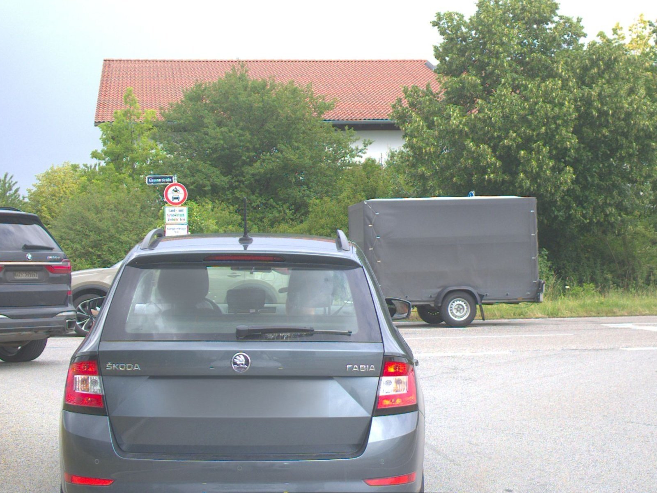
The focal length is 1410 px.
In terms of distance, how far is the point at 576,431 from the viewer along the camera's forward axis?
10.5 m

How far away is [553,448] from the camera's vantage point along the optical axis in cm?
967

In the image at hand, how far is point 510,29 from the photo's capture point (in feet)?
120

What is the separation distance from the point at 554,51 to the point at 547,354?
22628 mm

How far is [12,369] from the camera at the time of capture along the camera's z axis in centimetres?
1603

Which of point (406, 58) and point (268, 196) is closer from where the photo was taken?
point (268, 196)

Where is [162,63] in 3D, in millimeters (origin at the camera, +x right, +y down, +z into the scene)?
(-7548, -8285, 64071)

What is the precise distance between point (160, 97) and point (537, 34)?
22.3 meters

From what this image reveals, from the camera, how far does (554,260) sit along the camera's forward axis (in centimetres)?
2482

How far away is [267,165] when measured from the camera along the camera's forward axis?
4189cm

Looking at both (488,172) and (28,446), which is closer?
(28,446)

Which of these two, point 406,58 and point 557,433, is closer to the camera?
point 557,433

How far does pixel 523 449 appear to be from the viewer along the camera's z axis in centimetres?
954

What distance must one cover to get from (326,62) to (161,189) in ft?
80.0

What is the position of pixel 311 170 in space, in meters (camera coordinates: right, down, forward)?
(-0.52, -2.38, 44.25)

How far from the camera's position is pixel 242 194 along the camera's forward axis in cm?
4255

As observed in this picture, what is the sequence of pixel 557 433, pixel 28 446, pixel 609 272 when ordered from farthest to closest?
pixel 609 272 > pixel 557 433 > pixel 28 446

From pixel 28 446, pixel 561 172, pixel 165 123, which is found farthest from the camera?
pixel 165 123

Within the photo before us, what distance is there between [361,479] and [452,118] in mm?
30420

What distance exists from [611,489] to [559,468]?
2.69ft

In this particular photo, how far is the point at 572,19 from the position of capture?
38247 millimetres

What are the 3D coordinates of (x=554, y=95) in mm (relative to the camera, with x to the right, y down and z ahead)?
(5697, -3778, 35450)

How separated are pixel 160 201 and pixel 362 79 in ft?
67.6
